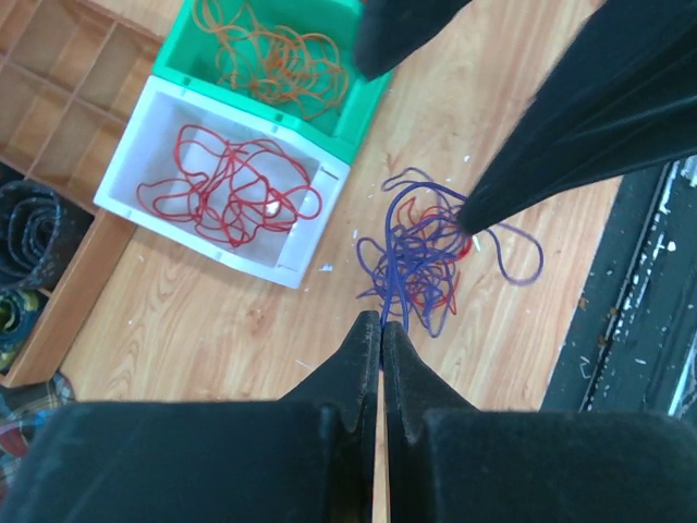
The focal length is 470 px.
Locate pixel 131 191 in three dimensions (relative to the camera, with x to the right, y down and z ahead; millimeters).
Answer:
(-192, -62, 432)

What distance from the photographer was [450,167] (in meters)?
0.44

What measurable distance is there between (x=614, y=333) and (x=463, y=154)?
21.2cm

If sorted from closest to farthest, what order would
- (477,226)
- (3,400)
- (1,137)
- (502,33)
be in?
(477,226) < (502,33) < (3,400) < (1,137)

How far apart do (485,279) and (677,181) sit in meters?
0.19

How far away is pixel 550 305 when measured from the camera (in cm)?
40.8

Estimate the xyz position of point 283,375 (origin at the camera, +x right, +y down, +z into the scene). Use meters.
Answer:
(-0.060, 0.108, 0.450)

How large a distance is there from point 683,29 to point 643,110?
24mm

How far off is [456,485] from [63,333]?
52.6cm

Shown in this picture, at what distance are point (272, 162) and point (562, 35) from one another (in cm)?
30.0

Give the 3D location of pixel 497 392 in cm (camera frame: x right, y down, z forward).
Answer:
(13.4, 11.8, 41.1)

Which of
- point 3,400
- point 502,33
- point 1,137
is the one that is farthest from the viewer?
point 1,137

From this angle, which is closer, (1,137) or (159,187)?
(159,187)

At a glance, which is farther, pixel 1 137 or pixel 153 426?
pixel 1 137

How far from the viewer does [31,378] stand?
458mm

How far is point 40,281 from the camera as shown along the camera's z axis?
0.42 metres

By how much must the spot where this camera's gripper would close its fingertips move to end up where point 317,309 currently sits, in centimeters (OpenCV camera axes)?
(-3.9, 2.6, 30.1)

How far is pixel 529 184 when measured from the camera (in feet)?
0.38

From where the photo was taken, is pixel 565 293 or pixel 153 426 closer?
pixel 153 426

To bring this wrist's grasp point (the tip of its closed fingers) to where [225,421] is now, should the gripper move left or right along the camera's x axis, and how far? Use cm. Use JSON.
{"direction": "left", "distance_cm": 2.0}

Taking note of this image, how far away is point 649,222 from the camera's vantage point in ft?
1.31

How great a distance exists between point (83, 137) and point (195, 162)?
0.380 ft

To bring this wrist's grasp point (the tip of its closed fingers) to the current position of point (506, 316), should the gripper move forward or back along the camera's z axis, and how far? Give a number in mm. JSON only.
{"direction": "forward", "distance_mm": 266}

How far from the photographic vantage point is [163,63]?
1.347 ft

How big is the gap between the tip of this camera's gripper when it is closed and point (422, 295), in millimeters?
287

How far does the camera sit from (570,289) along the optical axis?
0.41 meters

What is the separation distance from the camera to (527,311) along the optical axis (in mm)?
412
